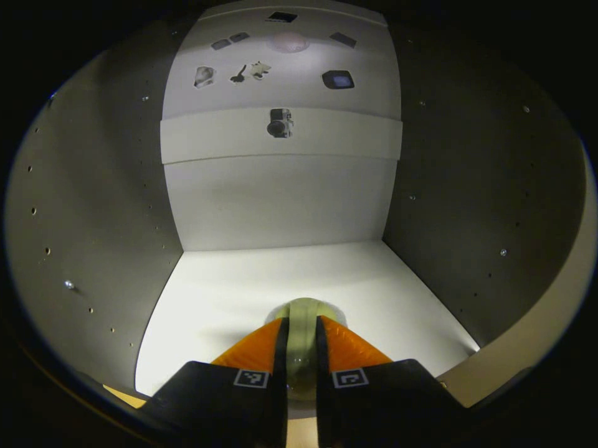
> depth of the surface at (244, 288)
Reply in plain English.
23.2 centimetres.
> depth of the surface at (148, 247)
Reply in plain English.
18.9 centimetres.
> depth of the white cabinet floor at (251, 292)
Reply in plain English.
22.5 centimetres.
> depth of the surface at (432, 216)
Reply in plain English.
21.6 centimetres.
> depth of the surface at (215, 144)
Reply in plain English.
22.8 centimetres.
> depth of the surface at (169, 294)
Reply in plain English.
20.2 centimetres.
> Give an estimate of the distance between the surface at (244, 288) and the white cabinet floor at (251, 292). Reply in plain English.
Best guess: 1.2 centimetres.
> For my depth test, please say which of the surface at (273, 242) and the surface at (185, 345) is the farther object. Reply in plain English.
The surface at (273, 242) is further away.
